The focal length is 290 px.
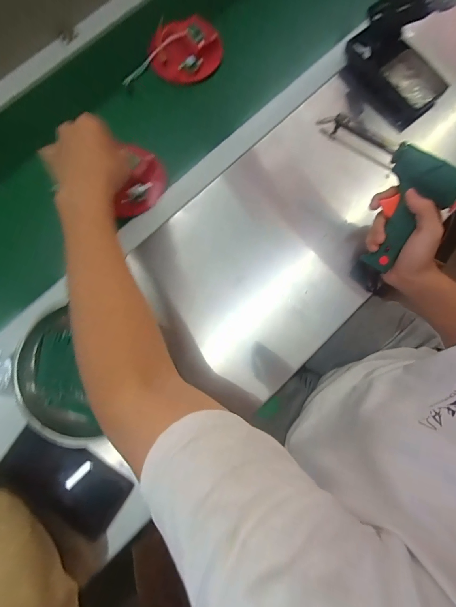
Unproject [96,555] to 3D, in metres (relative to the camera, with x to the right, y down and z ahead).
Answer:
(-0.171, 0.339, 0.382)

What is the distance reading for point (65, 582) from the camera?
349 millimetres

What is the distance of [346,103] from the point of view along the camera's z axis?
0.495 m

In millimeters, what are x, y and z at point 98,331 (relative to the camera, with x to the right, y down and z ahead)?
(-124, 30, 293)

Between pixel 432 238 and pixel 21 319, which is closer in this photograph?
pixel 432 238

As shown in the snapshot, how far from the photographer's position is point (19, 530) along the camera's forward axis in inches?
13.32

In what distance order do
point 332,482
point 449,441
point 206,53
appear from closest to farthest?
point 449,441 < point 332,482 < point 206,53

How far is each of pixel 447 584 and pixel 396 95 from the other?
1.946 ft

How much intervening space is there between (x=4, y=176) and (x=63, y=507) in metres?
0.597

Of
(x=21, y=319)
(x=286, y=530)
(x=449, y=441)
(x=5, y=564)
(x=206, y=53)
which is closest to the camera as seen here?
(x=286, y=530)

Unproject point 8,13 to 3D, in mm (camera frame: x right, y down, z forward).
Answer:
(-377, -502, 567)

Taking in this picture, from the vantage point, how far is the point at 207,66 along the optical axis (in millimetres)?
505

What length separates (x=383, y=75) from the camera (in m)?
0.465

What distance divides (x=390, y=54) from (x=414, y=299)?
400mm

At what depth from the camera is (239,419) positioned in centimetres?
21.0

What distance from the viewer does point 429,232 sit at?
1.112 ft

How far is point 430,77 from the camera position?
1.495 feet

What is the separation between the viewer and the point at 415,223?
1.121 ft

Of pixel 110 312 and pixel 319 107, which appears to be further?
pixel 319 107

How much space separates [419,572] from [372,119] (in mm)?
597

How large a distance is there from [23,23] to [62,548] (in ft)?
2.813

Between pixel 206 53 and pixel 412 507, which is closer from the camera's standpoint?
pixel 412 507

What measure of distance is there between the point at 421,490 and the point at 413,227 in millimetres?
302
